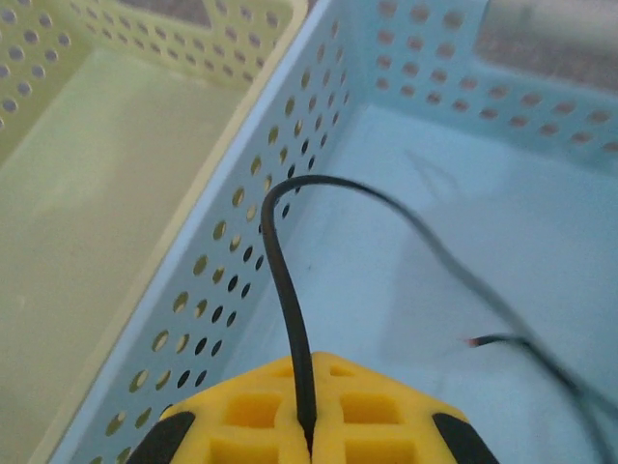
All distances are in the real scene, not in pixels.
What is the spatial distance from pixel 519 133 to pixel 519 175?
2.2 cm

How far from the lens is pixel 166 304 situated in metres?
0.13

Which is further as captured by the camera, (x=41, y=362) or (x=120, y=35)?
(x=120, y=35)

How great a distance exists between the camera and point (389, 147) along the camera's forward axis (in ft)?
0.72

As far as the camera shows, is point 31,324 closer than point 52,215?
Yes

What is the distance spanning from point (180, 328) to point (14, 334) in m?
0.14

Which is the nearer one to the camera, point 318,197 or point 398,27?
point 398,27

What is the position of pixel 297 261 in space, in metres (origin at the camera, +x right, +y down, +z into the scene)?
(-0.008, 0.018, 0.204)

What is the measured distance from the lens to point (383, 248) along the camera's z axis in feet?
0.66

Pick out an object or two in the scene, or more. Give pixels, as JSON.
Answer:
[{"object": "black cable", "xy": [290, 319]}]

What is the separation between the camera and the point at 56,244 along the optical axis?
23.1 centimetres

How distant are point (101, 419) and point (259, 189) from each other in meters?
0.10

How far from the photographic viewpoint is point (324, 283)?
198 millimetres

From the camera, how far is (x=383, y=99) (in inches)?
8.62

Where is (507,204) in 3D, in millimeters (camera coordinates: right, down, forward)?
(102, -13, 198)

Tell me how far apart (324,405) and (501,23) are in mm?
162

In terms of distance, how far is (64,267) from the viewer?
0.23 metres

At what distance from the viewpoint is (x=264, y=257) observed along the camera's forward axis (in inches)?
7.52
